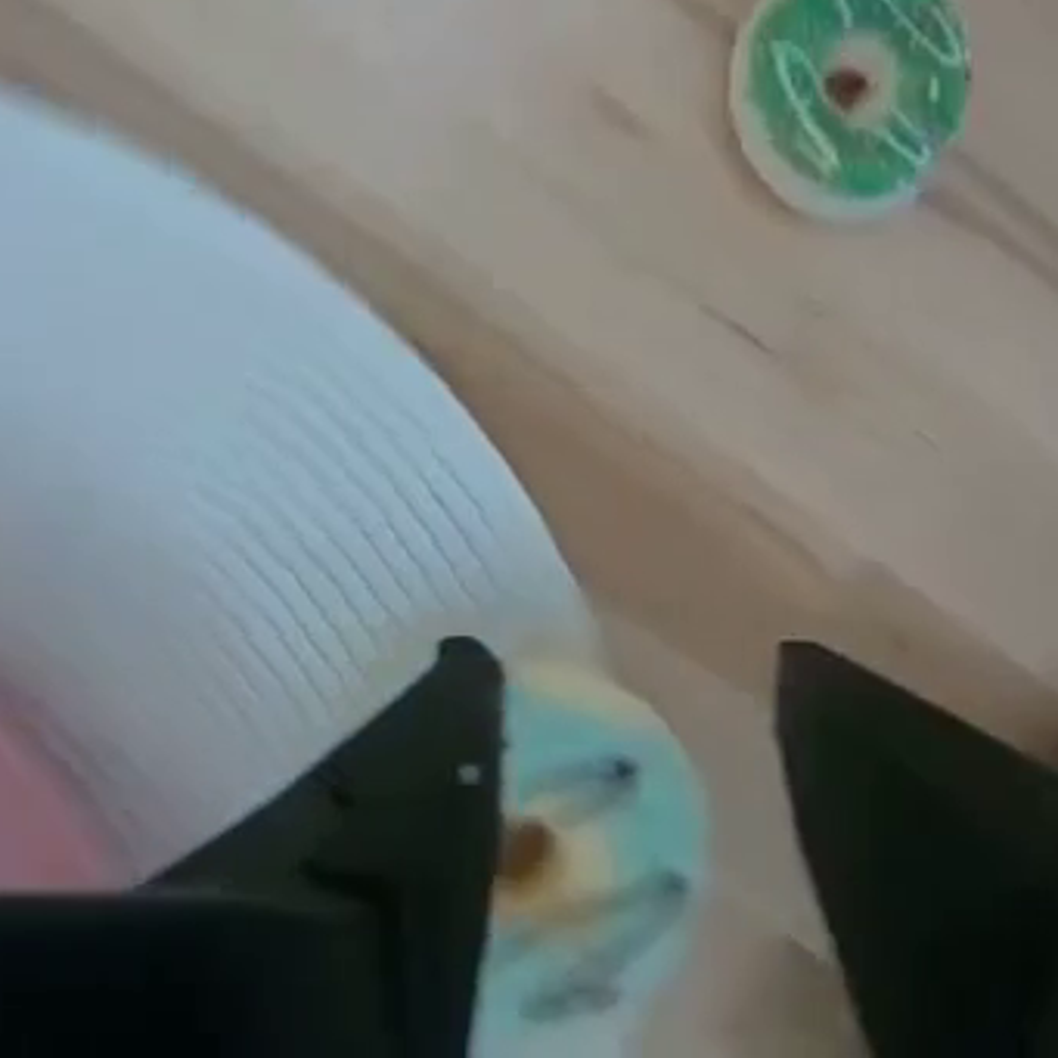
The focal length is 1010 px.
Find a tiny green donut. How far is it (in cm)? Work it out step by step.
Position in the image: (848, 66)
Endpoints: (750, 19), (941, 146)
Size in pixels = √((941 - 750)² + (146 - 19)²) = 229 px
Physical size ≈ 4.7 cm
Depth = focal length · physical size / size in pixels = 1010 · 4.7 / 229 = 20.7 cm
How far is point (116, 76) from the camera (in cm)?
19.4
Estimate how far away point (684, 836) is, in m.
0.211
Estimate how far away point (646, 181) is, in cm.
21.2
